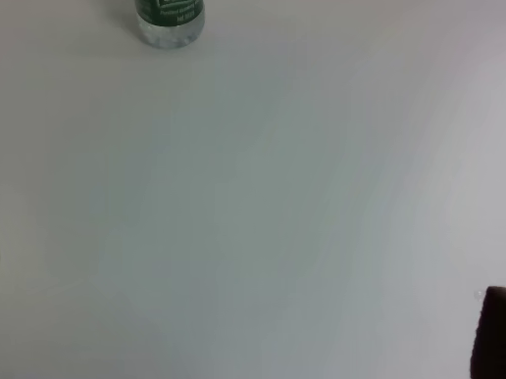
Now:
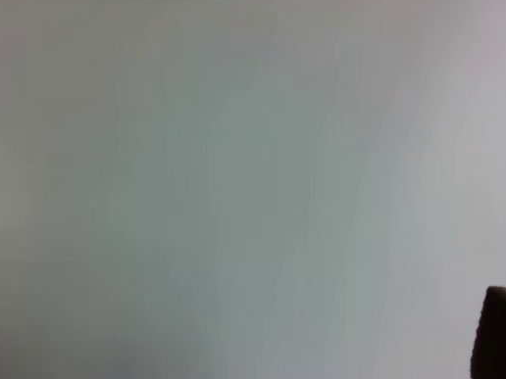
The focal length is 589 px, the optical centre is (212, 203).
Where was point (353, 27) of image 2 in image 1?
[350, 87]
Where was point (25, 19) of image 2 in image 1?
[39, 78]
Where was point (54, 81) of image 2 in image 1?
[66, 135]
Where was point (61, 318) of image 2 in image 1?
[67, 362]
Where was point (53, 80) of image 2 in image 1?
[65, 134]
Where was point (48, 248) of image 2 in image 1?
[56, 293]
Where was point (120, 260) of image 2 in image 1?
[126, 305]
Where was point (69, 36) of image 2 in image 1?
[81, 94]
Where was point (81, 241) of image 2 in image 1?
[89, 286]
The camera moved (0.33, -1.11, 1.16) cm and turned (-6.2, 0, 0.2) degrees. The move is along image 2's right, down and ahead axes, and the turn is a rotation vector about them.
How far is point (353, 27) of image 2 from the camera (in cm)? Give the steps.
In image 1: (350, 87)
Lens distortion: small
Without the rotation = (350, 87) rotated by (6.2, 0, -0.2) degrees = (353, 19)
Shift in y = 19 - 27 = -8 px, too small to triangulate
Depth by eye ≈ 45.0 cm
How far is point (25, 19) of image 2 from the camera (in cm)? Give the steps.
In image 1: (39, 78)
Lens distortion: small
Without the rotation = (39, 78) rotated by (6.2, 0, -0.2) degrees = (33, 10)
Shift in y = 10 - 19 = -9 px, too small to triangulate
Depth by eye ≈ 46.4 cm
